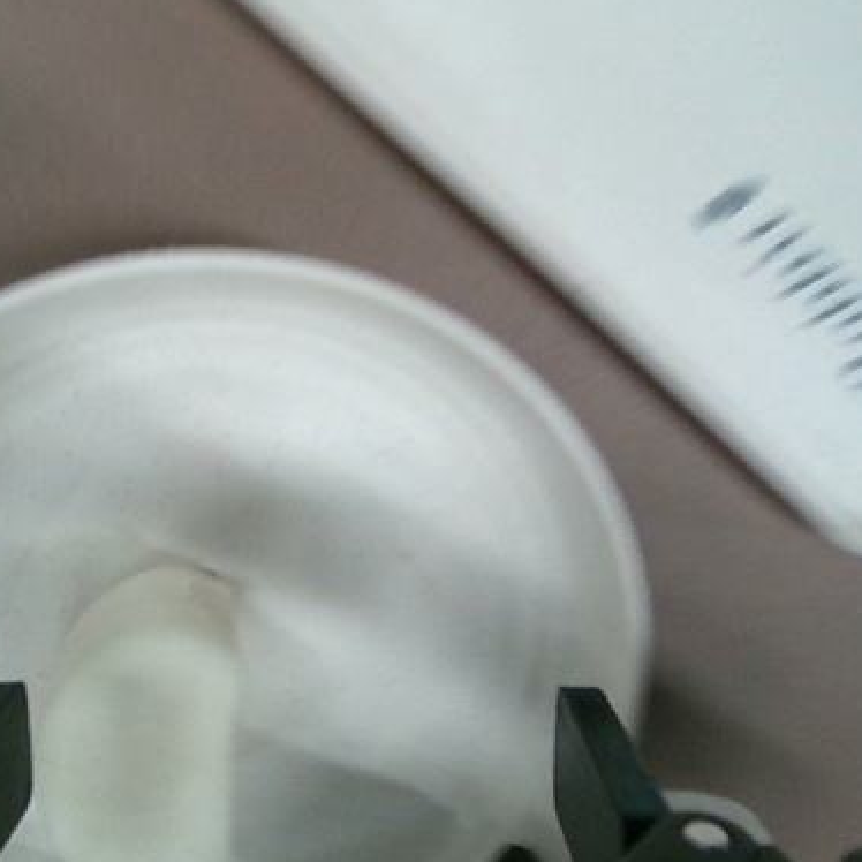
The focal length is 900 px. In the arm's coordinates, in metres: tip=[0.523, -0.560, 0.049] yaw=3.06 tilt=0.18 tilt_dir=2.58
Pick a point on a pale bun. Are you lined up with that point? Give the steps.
Pale bun: pixel (146, 761)
Where the gripper would land: (272, 630)
Offset right in the image ≈ -0.027 m
Offset up in the image ≈ -0.008 m
Image right, in the arm's axes = (cos(yaw), sin(yaw)) = (cos(3.06), sin(3.06)) = (-0.997, 0.082)
Image up, in the arm's axes = (-sin(yaw), cos(yaw)) = (-0.082, -0.997)
Move = offset right * image right + offset up * image up = -0.027 * (-0.997, 0.082) + (-0.008) * (-0.082, -0.997) = (0.028, 0.006) m
New position = tip + move = (0.523, -0.560) + (0.028, 0.006) = (0.551, -0.554) m
Length of the move = sqrt(0.028^2 + 0.006^2) = 0.029 m
Lined up (within 0.02 m)? 0.029 >= 0.02, so no
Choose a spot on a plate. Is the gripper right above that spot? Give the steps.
Plate: pixel (296, 289)
Where the gripper would land: (272, 630)
Offset right in the image ≈ 0.006 m
Offset up in the image ≈ 0.081 m
Image right, in the arm's axes = (cos(yaw), sin(yaw)) = (cos(3.06), sin(3.06)) = (-0.997, 0.082)
Image up, in the arm's axes = (-sin(yaw), cos(yaw)) = (-0.082, -0.997)
Move = offset right * image right + offset up * image up = 0.006 * (-0.997, 0.082) + 0.081 * (-0.082, -0.997) = (-0.013, -0.080) m
New position = tip + move = (0.523, -0.560) + (-0.013, -0.080) = (0.510, -0.640) m
Length of the move = sqrt((-0.013)^2 + (-0.080)^2) = 0.081 m
Lined up (within 0.02 m)? 0.081 >= 0.02, so no
